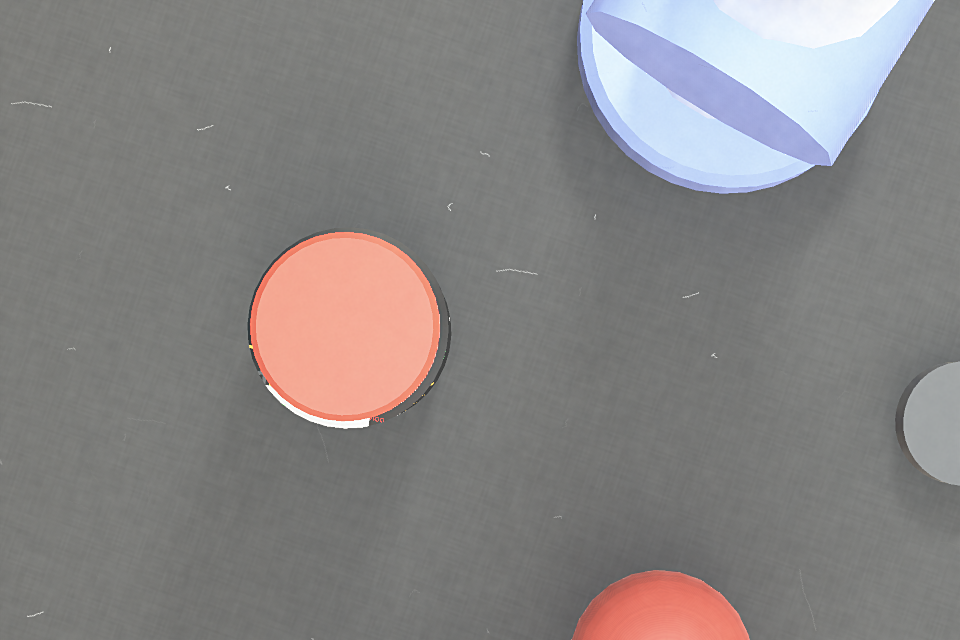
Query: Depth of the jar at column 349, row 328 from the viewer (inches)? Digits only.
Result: 30.0
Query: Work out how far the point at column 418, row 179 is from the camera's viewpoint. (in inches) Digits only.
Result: 34.0
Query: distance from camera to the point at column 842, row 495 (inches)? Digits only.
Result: 33.8
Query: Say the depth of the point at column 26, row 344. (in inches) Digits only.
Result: 33.9
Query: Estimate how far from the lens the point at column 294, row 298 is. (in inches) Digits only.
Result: 30.0
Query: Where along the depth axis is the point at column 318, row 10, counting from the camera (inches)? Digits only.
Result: 34.0
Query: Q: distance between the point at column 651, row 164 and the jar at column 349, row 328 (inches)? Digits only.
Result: 5.5
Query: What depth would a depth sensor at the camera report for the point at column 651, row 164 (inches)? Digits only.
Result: 32.9
